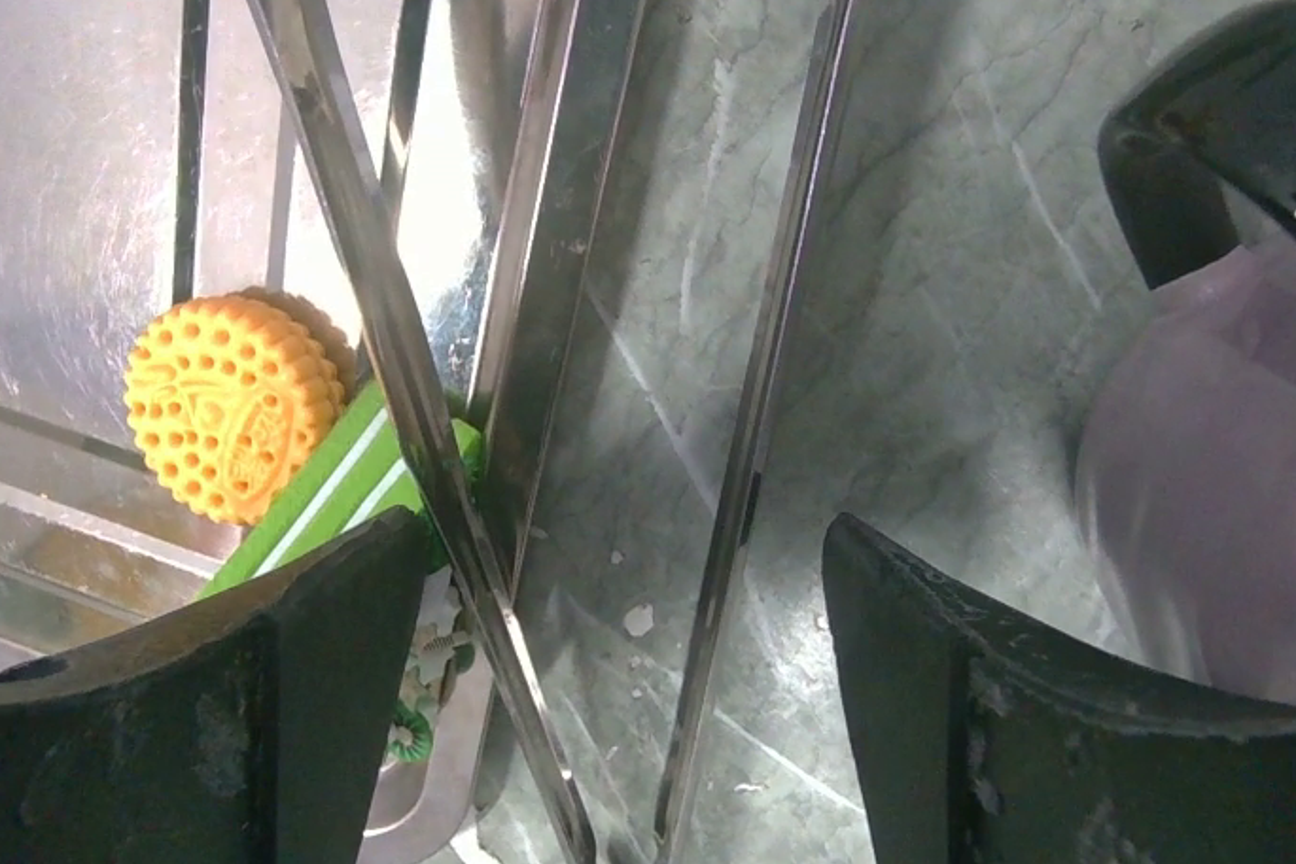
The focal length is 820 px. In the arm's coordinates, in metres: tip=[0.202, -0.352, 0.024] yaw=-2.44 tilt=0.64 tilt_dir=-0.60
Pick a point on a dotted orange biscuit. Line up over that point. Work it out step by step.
Dotted orange biscuit: at (235, 392)
Spot straight below the gripper: (641, 494)
Offset right in the image ≈ -0.081 m
Offset up in the image ≈ 0.020 m
Image right, in the arm's axes = (cos(yaw), sin(yaw)) = (cos(-2.44), sin(-2.44)) = (-0.764, -0.645)
Image up, in the arm's axes = (-sin(yaw), cos(yaw)) = (0.645, -0.764)
Move = offset right * image right + offset up * image up = -0.081 * (-0.764, -0.645) + 0.020 * (0.645, -0.764) = (0.075, 0.037) m
Target = tip + move = (0.202, -0.352) + (0.075, 0.037) = (0.277, -0.315) m
Length of the move = sqrt(0.075^2 + 0.037^2) = 0.084 m
Lined up before moving (within 0.02 m)? 0.084 >= 0.02, so no
